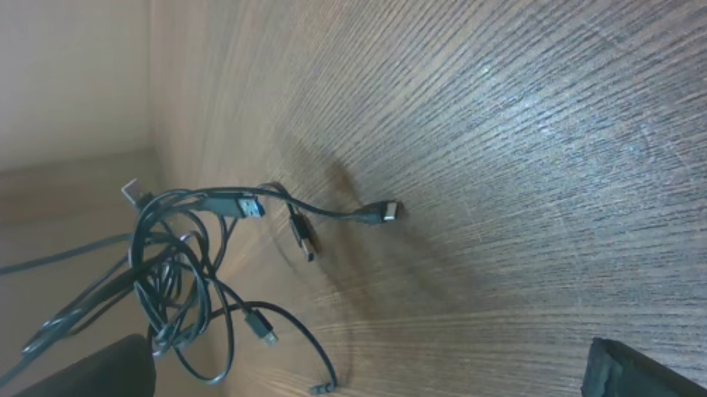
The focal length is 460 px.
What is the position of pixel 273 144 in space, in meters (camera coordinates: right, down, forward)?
(-0.056, -0.039, 0.330)

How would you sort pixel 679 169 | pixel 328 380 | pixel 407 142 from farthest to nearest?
pixel 328 380
pixel 407 142
pixel 679 169

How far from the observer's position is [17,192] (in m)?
0.941

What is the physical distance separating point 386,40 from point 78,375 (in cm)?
15.4

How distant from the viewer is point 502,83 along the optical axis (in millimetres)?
138

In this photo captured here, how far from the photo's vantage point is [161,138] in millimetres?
831

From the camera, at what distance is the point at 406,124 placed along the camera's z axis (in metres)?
0.186

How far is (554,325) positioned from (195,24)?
1.393ft

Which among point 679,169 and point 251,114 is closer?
point 679,169

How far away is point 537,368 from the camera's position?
15.4 centimetres

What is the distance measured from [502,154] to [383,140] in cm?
6.9

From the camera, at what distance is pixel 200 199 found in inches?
11.12

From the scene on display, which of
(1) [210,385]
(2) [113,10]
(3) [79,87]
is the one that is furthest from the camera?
(1) [210,385]

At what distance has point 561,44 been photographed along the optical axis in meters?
0.117

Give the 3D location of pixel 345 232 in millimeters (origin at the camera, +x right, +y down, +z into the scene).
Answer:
(-4, 20, 261)

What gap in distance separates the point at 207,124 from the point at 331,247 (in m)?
0.280

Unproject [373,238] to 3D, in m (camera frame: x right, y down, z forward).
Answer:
(0.011, 0.020, 0.234)

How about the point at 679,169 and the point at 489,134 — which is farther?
the point at 489,134

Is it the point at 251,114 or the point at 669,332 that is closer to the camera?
the point at 669,332

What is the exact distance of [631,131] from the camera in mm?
107

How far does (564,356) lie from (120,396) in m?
0.125

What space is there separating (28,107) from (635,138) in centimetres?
90.6

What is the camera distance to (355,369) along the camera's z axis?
0.299 m
